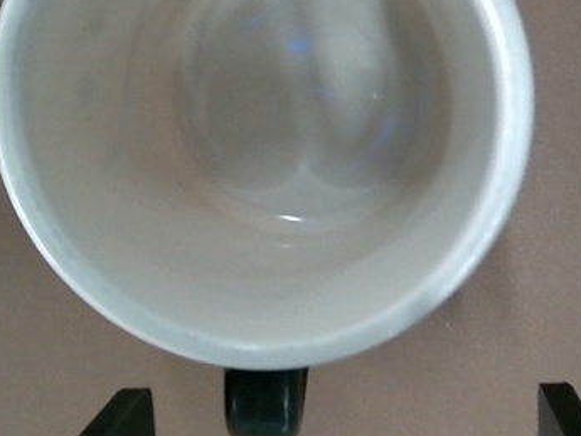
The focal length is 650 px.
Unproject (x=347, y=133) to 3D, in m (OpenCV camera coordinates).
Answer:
(0.018, -0.026, 0.198)

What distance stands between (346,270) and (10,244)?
0.121 m

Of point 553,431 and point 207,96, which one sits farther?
point 207,96

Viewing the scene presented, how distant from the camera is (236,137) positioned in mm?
202

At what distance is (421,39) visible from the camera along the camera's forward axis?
19.0 centimetres

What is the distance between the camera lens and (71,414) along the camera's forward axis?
22.5 cm

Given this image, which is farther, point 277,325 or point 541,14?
point 541,14

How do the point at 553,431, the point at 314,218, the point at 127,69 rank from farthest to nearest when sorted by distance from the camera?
the point at 314,218, the point at 127,69, the point at 553,431

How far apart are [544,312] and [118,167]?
5.34 inches

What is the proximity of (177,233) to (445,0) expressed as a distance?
0.082 m

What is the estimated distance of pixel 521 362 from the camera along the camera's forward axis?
208 mm

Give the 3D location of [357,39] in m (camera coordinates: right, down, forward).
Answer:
(0.020, -0.054, 0.191)

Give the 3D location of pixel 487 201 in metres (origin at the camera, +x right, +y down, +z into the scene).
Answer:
(0.035, -0.003, 0.112)

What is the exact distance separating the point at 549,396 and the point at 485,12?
83mm

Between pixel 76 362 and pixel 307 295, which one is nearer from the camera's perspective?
pixel 307 295

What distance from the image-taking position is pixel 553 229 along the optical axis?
0.198m

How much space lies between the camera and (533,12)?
0.185m

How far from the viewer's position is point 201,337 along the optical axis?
0.120 metres

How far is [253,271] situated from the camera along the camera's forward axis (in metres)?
0.153

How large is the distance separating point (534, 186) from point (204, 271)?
0.109 m

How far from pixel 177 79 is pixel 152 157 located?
24mm

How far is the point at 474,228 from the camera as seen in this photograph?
0.114 metres

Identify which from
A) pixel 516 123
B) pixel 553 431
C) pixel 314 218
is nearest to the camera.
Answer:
pixel 516 123
